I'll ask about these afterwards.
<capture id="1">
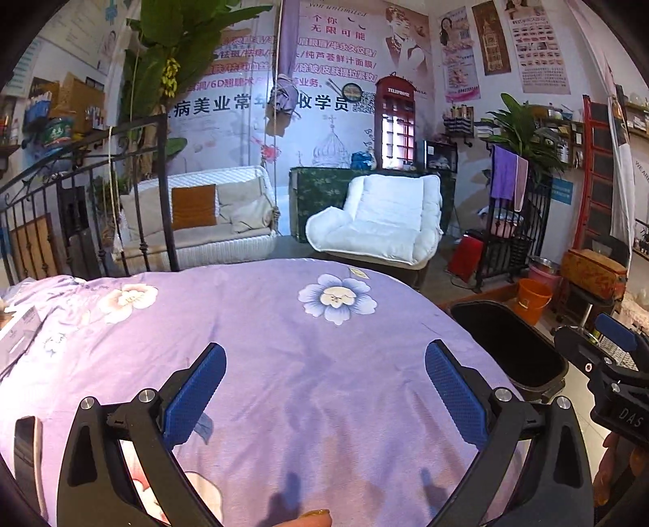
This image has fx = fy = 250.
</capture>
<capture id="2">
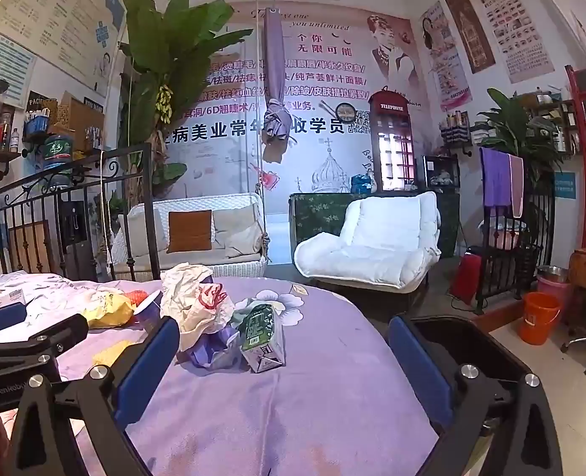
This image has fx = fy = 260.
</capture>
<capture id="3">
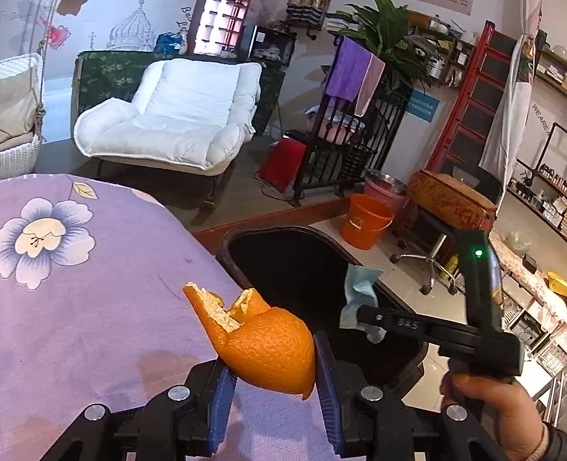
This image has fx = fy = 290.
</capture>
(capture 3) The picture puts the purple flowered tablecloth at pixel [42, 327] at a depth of 0.5 ft.
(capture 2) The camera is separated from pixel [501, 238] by 4.0 ft.
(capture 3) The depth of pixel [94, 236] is 0.9 ft.
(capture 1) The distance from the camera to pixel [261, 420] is 0.7 ft.
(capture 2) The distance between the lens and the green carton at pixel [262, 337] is 1.1 ft.
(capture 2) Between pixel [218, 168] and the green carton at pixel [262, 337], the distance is 8.5 ft.
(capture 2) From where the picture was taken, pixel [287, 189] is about 9.1 ft away.
